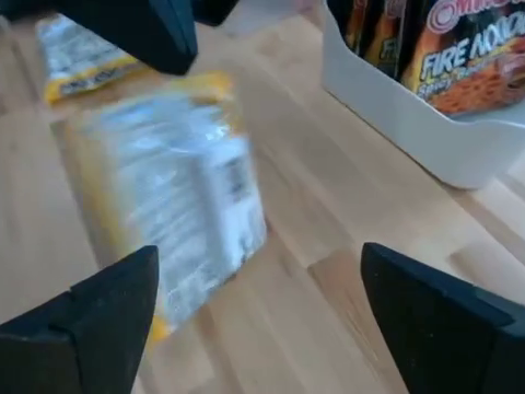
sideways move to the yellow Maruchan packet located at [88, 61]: Left by 157 mm
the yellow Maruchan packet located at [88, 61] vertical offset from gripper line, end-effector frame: Up by 58 mm
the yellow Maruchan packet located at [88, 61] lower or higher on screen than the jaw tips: Higher
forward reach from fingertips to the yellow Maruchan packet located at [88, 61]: 292 mm
